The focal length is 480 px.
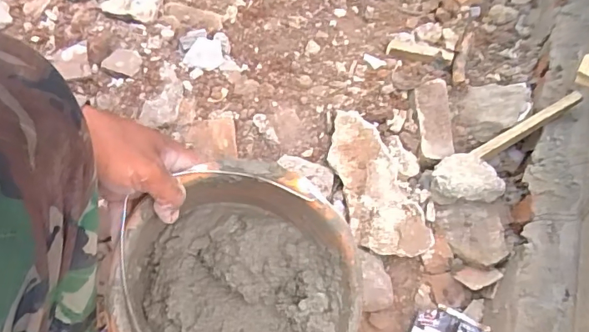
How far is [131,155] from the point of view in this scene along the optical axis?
15.39 inches

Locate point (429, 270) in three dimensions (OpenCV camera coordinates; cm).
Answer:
(19.2, 14.9, 68.1)

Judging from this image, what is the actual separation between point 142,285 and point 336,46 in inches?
21.56

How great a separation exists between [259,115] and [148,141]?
1.079ft

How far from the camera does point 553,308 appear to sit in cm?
59.3

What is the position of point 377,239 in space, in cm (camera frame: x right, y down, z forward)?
(11.1, 9.8, 63.6)

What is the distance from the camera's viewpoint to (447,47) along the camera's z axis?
0.885 meters

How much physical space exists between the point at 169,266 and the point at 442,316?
1.174 feet

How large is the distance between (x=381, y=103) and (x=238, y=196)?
36.8 centimetres

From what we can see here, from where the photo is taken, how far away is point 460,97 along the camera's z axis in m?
0.808

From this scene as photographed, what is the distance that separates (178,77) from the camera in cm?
71.8

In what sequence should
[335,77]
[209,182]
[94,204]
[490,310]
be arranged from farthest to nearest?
[335,77] → [490,310] → [209,182] → [94,204]

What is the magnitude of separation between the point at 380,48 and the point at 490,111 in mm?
240

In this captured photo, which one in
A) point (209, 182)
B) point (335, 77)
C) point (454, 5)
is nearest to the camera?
point (209, 182)

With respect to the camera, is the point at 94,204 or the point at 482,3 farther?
the point at 482,3

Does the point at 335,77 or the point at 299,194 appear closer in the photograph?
the point at 299,194

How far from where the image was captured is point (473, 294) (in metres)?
0.659

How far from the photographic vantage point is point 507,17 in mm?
967

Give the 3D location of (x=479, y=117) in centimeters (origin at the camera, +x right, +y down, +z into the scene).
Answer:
(29.8, -7.9, 77.0)

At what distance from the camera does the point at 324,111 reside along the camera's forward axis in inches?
30.10

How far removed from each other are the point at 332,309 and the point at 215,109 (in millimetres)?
353

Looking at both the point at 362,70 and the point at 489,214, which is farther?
the point at 362,70

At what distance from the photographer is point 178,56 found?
730mm
